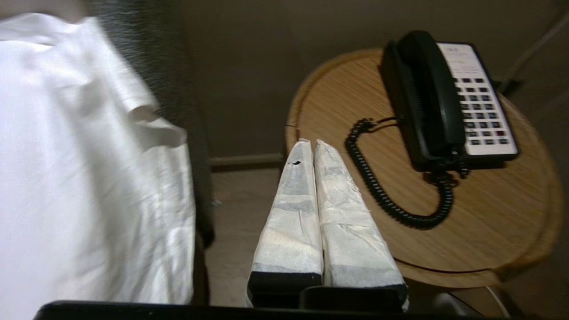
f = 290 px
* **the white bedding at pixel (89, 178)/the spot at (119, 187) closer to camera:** white bedding at pixel (89, 178)
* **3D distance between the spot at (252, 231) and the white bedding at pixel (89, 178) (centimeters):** 71.5
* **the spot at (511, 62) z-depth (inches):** 30.2
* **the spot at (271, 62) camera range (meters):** 0.629
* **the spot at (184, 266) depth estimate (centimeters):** 33.4
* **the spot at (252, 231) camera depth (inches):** 36.5
